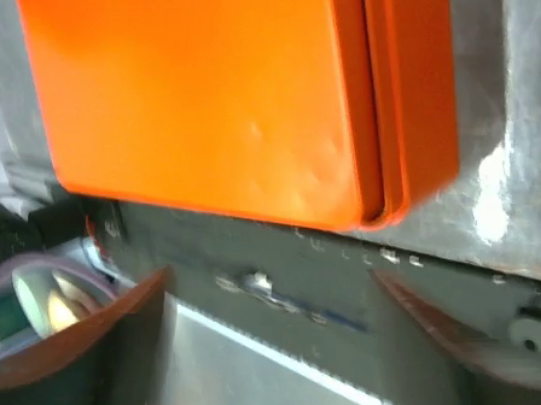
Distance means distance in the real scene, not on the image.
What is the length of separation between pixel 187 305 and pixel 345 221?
327 millimetres

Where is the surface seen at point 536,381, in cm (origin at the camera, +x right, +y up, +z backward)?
(3.6, -2.4, -6.2)

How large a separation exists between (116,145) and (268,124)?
15.4cm

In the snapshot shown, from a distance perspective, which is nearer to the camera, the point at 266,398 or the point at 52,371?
the point at 52,371

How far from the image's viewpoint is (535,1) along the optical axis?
185 mm

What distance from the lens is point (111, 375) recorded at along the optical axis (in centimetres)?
10.0

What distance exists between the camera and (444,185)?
0.221 m

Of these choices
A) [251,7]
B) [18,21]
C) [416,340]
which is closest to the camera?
[416,340]

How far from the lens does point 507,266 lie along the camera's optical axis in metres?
0.229

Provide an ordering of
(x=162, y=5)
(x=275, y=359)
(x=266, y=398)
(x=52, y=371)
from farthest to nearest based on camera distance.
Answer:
1. (x=266, y=398)
2. (x=275, y=359)
3. (x=162, y=5)
4. (x=52, y=371)

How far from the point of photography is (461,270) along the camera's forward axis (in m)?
0.248

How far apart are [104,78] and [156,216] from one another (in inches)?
7.35

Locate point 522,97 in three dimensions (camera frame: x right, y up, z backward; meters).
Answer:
(0.107, 0.045, -0.199)

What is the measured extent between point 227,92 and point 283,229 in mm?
141

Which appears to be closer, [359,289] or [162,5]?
[162,5]

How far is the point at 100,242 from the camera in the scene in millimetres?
574

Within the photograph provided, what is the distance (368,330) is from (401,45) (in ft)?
0.635

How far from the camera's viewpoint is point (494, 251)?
0.759 feet

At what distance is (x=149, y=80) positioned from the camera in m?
0.268

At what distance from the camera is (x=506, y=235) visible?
0.737ft

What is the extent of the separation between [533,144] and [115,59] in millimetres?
233

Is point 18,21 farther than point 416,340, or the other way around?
point 18,21

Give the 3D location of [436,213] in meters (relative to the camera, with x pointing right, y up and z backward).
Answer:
(0.088, -0.006, -0.248)
